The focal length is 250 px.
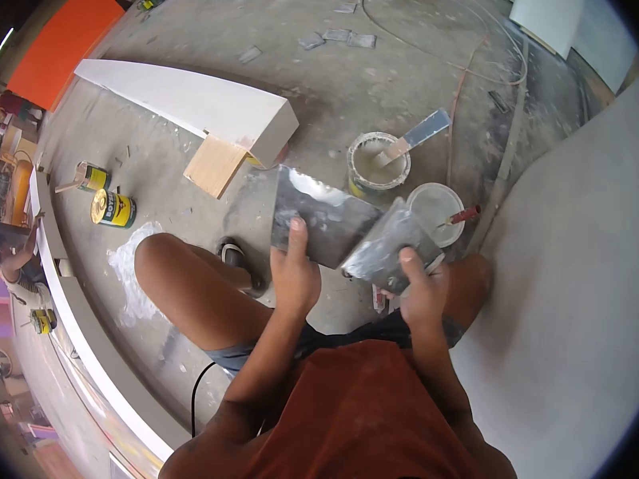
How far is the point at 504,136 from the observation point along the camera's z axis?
0.716 metres

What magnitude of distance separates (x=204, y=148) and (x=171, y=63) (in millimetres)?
1155

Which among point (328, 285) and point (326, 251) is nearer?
point (326, 251)

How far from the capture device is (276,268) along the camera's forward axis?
30.6 cm

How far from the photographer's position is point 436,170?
2.473ft

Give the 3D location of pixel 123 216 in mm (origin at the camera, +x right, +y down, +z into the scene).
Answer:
(-903, -97, 862)

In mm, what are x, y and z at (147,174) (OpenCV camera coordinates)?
(-830, -307, 943)

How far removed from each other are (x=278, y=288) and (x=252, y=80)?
1011 millimetres

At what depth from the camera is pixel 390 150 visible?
2.024 feet

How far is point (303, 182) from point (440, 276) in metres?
0.209

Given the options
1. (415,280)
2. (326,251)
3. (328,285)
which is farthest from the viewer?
(328,285)

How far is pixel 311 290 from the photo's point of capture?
316 mm

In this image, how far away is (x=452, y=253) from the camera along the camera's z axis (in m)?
0.734

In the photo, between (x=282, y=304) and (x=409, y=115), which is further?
(x=409, y=115)

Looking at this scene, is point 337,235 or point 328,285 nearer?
point 337,235

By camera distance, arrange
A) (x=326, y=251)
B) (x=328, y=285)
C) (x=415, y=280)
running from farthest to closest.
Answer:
(x=328, y=285) → (x=326, y=251) → (x=415, y=280)

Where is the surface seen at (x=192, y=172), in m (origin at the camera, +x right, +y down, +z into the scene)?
(-0.378, -0.199, 0.642)

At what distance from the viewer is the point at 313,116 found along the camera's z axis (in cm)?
84.7

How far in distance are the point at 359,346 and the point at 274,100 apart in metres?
0.639

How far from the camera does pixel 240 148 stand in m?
0.614

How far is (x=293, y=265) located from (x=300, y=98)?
818 mm

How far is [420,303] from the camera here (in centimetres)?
29.3

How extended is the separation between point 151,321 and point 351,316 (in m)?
0.894
